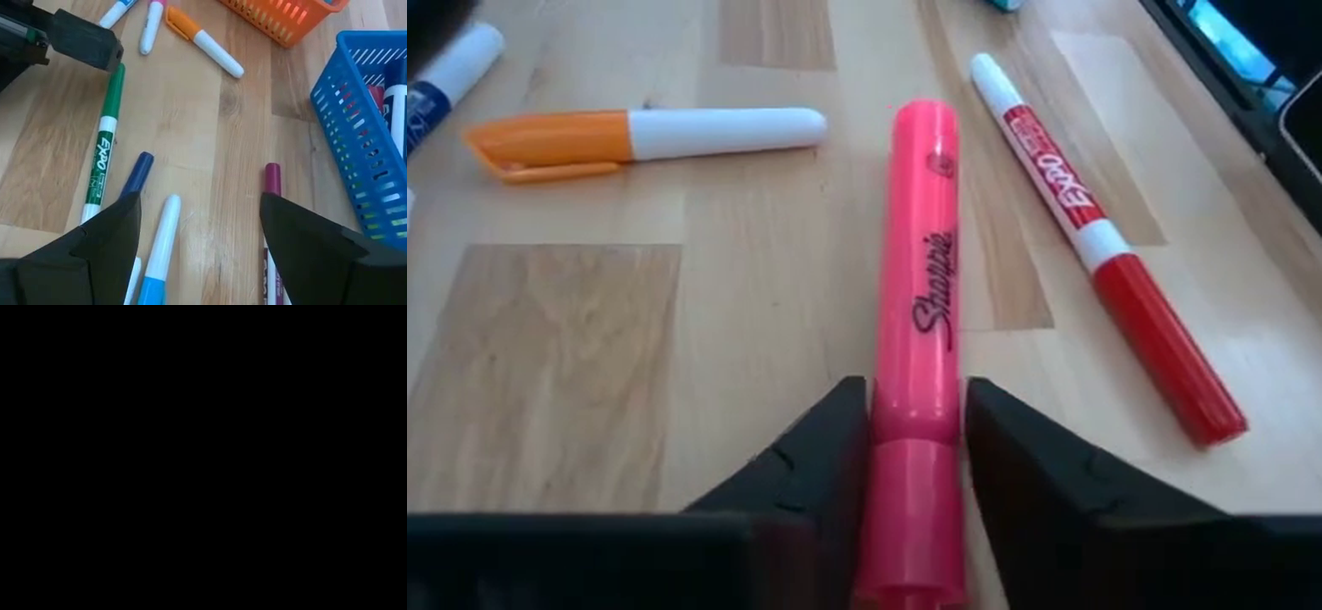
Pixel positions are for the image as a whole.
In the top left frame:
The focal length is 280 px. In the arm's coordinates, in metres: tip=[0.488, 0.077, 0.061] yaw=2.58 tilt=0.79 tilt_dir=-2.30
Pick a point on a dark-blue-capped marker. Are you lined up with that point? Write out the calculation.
Dark-blue-capped marker: at (138, 172)
Where the gripper would land, going straight down: (175, 226)
Error right in the picture ≈ -0.024 m
Error up in the picture ≈ 0.033 m
Picture right, in the arm's axes = (cos(yaw), sin(yaw)) = (cos(2.58), sin(2.58)) = (-0.846, 0.533)
Picture up, in the arm's axes = (-sin(yaw), cos(yaw)) = (-0.533, -0.846)
Move = error right * picture right + error up * picture up = -0.024 * (-0.846, 0.533) + 0.033 * (-0.533, -0.846) = (0.003, -0.041) m
Goal = tip + move = (0.488, 0.077) + (0.003, -0.041) = (0.491, 0.036) m
Distance to move = sqrt(0.003^2 + (-0.041)^2) = 0.041 m
Lined up (within 0.02 m)? 0.041 >= 0.02, so no
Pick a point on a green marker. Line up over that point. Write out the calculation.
Green marker: at (104, 148)
Where the gripper would land, going straight down: (175, 226)
Error right in the picture ≈ -0.047 m
Error up in the picture ≈ 0.047 m
Picture right, in the arm's axes = (cos(yaw), sin(yaw)) = (cos(2.58), sin(2.58)) = (-0.846, 0.533)
Picture up, in the arm's axes = (-sin(yaw), cos(yaw)) = (-0.533, -0.846)
Move = error right * picture right + error up * picture up = -0.047 * (-0.846, 0.533) + 0.047 * (-0.533, -0.846) = (0.015, -0.065) m
Goal = tip + move = (0.488, 0.077) + (0.015, -0.065) = (0.503, 0.012) m
Distance to move = sqrt(0.015^2 + (-0.065)^2) = 0.067 m
Lined up already (within 0.02 m)? 0.067 >= 0.02, so no
